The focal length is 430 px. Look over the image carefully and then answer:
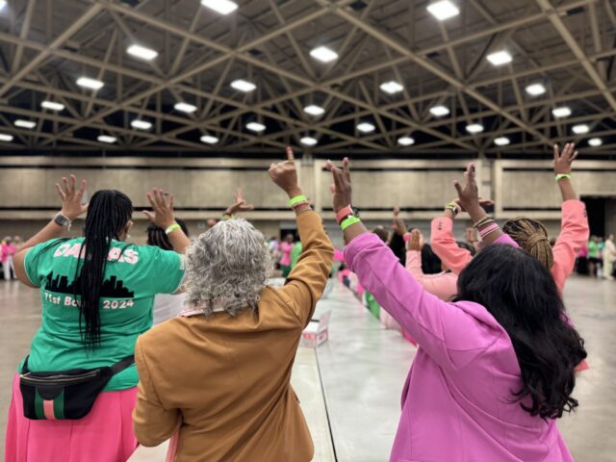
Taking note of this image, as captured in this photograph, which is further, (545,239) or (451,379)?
(545,239)

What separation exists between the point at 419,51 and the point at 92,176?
56.6 feet

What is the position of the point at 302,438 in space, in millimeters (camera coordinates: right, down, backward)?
(-18, 697, -1442)

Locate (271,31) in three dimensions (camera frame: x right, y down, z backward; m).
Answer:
(-0.82, -4.55, -9.79)

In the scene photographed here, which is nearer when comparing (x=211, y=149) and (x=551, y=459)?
(x=551, y=459)

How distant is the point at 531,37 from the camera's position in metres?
11.9

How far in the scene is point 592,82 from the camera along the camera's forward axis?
45.8ft

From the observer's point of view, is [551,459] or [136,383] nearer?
[551,459]

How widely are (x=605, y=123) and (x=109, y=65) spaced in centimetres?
2138

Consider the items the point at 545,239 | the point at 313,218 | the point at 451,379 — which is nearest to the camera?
the point at 451,379

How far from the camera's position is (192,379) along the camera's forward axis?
1.19 metres

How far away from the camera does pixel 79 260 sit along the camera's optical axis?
178 cm

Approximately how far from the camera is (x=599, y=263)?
17906 mm

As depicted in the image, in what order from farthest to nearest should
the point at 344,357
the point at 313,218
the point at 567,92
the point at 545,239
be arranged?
the point at 567,92, the point at 344,357, the point at 545,239, the point at 313,218

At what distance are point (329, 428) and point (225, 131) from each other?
1702 centimetres

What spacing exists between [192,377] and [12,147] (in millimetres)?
24967

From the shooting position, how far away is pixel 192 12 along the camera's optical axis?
11.0 meters

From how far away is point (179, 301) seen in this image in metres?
3.07

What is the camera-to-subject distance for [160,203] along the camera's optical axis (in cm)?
218

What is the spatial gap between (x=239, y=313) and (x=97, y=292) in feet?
2.65

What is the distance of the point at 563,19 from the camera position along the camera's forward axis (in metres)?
10.8

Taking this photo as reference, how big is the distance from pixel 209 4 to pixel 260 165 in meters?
14.4

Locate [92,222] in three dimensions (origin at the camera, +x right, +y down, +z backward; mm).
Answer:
(-929, -35, -1854)
